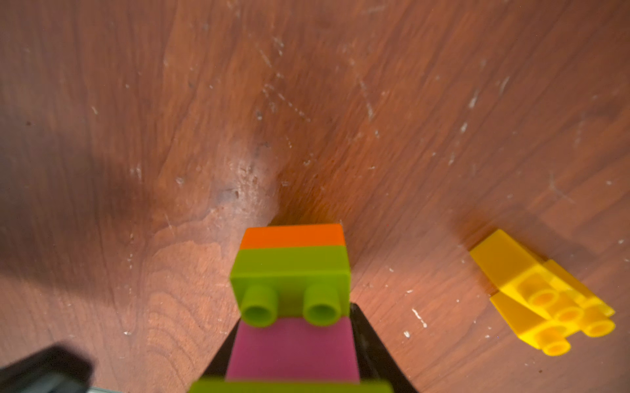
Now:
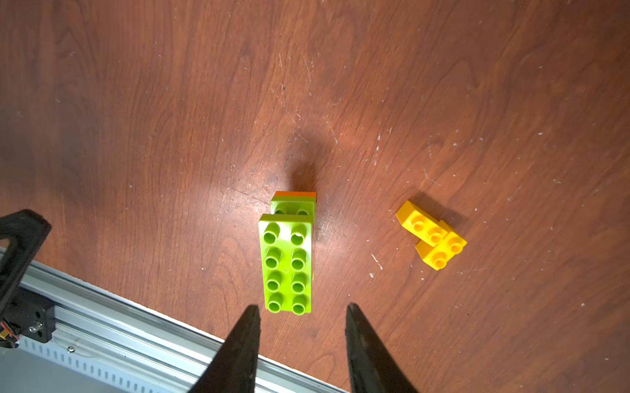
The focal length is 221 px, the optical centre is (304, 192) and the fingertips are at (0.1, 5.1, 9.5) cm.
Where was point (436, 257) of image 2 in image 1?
[550, 338]
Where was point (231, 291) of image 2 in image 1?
[181, 358]
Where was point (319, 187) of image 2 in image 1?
[327, 208]
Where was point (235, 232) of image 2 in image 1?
[169, 285]
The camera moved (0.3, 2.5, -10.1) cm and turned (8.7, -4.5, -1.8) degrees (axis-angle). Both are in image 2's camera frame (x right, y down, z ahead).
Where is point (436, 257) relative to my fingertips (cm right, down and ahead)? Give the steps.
In image 1: (550, 338)
Lens distortion: small
With the camera's turn undone = (550, 338) rotated by (-8.7, 4.5, 1.8) degrees = (626, 423)
Disparity in x = 626 - 436 = 190 px
Pixels from centre = 626 - 304 = 322 px
Depth = (focal length × move right - pixels from centre × move ahead) / disparity = (221 × 0.3 - 322 × (-10.1)) / 190 = (66.3 - (-3252.2)) / 190 = 3318.5 / 190 = 17.5 cm
Right of the camera ≈ 10.5 cm
Down from the camera ≈ 4.8 cm
From the fingertips = (right, down, depth) - fingertips = (10.5, 4.8, 17.5) - (0.1, 5.1, 9.5) = (10.4, -0.3, 8.0) cm
Between the fingers? no
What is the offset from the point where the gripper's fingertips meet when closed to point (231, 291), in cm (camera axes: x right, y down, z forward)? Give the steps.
In image 1: (181, 358)
Lens distortion: small
With the camera's turn undone = (181, 358) rotated by (-8.7, 4.5, 1.8) degrees = (182, 404)
Disparity in y = 404 - 291 = 113 px
Pixels from centre = 404 - 192 = 212 px
Depth = (focal length × move down - pixels from centre × move ahead) / disparity = (221 × 2.5 - 212 × (-10.1)) / 113 = (552.5 - (-2141.2)) / 113 = 2693.7 / 113 = 23.8 cm
Right of the camera ≈ -7.9 cm
Down from the camera ≈ 10.0 cm
From the fingertips = (right, down, depth) - fingertips = (-7.9, 10.0, 23.8) - (0.1, 5.1, 9.5) = (-8.0, 4.9, 14.3) cm
Between the fingers? no
